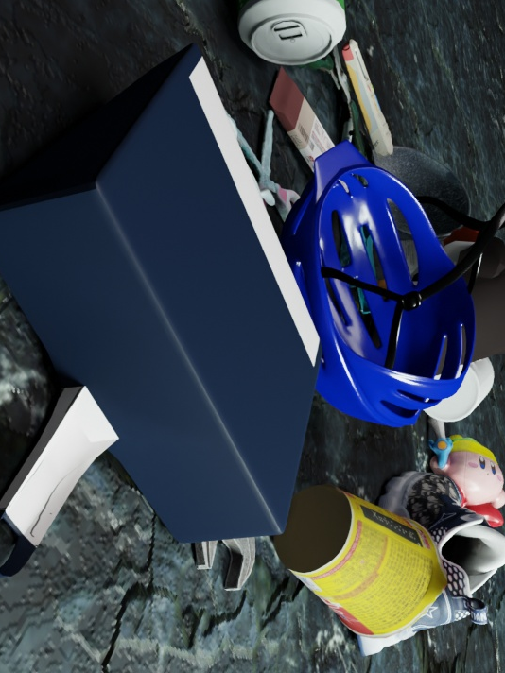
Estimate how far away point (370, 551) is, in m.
0.612
